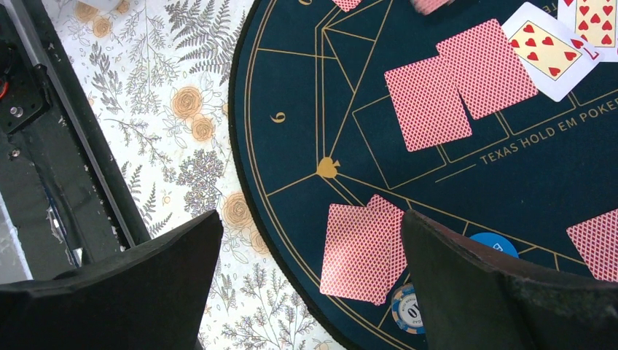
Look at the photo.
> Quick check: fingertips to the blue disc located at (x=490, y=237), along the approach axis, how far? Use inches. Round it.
About 2 in
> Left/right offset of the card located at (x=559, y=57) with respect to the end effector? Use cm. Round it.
Right 23 cm
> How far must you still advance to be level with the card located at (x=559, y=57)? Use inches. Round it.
About 8 in
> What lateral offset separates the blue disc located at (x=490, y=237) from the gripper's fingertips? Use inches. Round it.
Right 6 in
